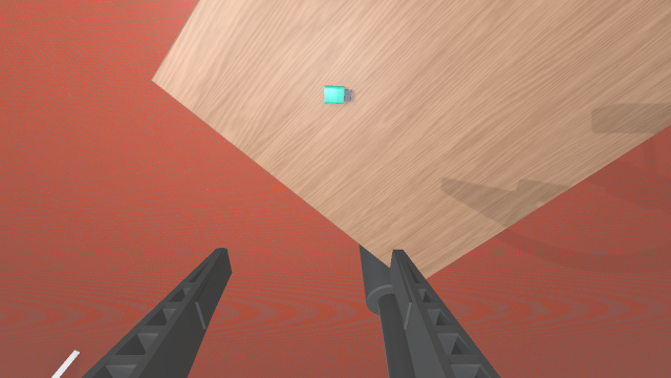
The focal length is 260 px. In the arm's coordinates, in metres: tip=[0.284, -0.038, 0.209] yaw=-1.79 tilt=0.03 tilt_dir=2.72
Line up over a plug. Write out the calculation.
Plug: at (337, 95)
Where the gripper would land: (324, 129)
Gap right in the picture ≈ 0.015 m
Gap up in the picture ≈ 0.045 m
Picture right, in the arm's axes = (cos(yaw), sin(yaw)) = (cos(-1.79), sin(-1.79)) = (-0.217, -0.976)
Picture up, in the arm's axes = (-sin(yaw), cos(yaw)) = (0.976, -0.217)
Move = gap right * picture right + gap up * picture up = 0.015 * (-0.217, -0.976) + 0.045 * (0.976, -0.217) = (0.041, -0.024) m
Goal = tip + move = (0.284, -0.038) + (0.041, -0.024) = (0.325, -0.062) m
Distance to move = sqrt(0.041^2 + (-0.024)^2) = 0.048 m
Lined up before the move (within 0.02 m)? 0.048 >= 0.02, so no
